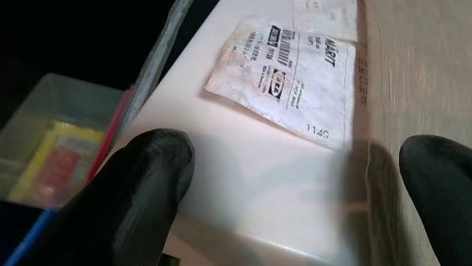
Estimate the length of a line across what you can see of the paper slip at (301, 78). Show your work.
True span: about 5.8 cm
Opposite edges: (226, 44), (353, 102)
Apparent span = sqrt((353 - 226)^2 + (102 - 44)^2) = 140 px
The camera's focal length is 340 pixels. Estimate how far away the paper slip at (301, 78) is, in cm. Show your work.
Depth = focal length * true span / apparent span = 340 * 5.8 / 140 = 14.1 cm
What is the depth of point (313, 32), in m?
0.171
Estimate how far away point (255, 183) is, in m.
0.108
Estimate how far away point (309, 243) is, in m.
0.099
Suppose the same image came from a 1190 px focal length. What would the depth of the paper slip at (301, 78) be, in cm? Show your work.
Depth = focal length * true span / apparent span = 1190 * 5.8 / 140 = 49.3 cm
